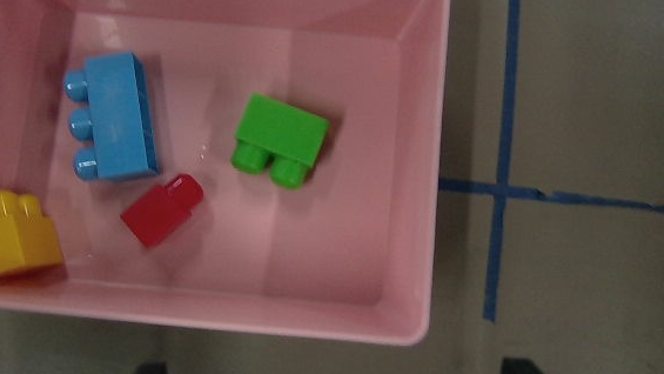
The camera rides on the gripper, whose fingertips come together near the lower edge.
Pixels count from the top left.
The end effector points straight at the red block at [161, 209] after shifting 4 inches left and 0 inches up.
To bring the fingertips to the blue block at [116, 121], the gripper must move 6 inches left, 3 inches up and 10 inches forward.
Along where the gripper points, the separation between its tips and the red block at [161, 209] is 10 inches.
